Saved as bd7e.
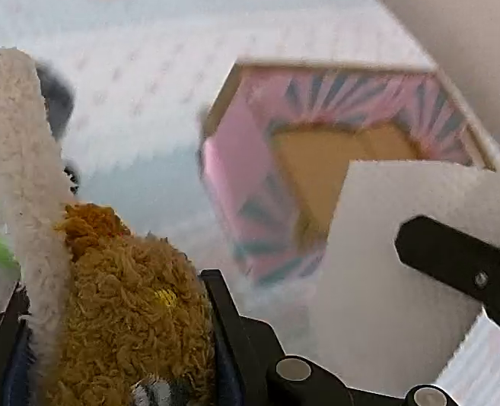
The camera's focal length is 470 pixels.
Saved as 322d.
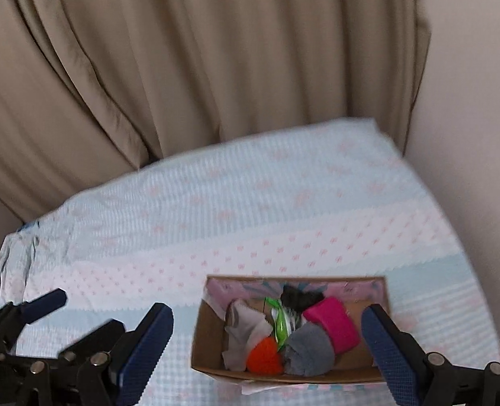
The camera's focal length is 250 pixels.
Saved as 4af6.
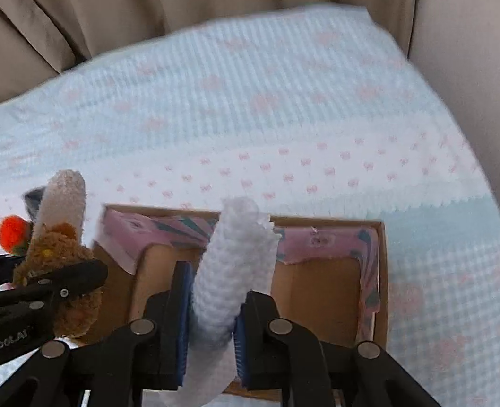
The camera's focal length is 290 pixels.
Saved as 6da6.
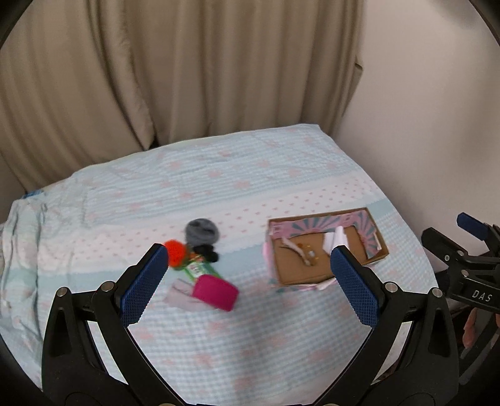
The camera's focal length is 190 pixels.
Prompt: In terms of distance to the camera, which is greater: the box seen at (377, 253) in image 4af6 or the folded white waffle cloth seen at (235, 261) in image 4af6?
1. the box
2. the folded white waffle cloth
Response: 1.

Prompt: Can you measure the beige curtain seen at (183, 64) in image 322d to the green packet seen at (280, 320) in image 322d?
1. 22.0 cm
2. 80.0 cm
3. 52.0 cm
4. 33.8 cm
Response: 2.

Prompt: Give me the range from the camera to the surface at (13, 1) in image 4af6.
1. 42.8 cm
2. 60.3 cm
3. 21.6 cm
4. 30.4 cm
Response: 1.

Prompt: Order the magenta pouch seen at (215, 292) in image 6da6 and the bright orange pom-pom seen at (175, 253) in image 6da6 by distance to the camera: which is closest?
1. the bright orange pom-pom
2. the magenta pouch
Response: 2.

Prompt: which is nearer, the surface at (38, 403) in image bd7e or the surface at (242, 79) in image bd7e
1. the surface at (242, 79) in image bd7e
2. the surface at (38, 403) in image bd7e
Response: 2.

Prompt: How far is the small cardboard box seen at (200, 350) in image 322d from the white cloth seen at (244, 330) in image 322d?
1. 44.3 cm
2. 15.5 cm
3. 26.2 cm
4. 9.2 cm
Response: 4.

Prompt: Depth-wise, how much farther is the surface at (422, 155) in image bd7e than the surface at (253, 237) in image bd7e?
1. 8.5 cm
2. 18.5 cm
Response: 2.

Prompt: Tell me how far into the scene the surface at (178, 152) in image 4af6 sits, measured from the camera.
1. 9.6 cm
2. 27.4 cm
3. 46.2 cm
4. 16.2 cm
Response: 3.

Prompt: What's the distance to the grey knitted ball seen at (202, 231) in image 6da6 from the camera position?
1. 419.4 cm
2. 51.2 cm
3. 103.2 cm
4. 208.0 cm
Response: 2.

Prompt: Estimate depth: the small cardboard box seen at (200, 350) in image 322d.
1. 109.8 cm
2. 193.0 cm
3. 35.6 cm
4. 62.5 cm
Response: 3.

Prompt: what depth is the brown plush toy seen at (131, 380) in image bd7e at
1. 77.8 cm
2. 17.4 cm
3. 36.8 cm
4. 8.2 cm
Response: 4.

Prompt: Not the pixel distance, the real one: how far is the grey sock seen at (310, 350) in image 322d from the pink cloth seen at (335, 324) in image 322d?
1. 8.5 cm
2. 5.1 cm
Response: 1.

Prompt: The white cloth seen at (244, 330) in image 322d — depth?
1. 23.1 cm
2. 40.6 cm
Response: 2.

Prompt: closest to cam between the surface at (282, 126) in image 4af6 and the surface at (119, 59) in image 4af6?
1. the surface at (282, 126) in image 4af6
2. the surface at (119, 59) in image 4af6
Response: 1.

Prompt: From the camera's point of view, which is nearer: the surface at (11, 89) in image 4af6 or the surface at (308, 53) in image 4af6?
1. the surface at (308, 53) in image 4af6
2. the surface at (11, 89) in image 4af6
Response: 1.

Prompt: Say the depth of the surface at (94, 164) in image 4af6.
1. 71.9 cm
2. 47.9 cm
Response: 2.

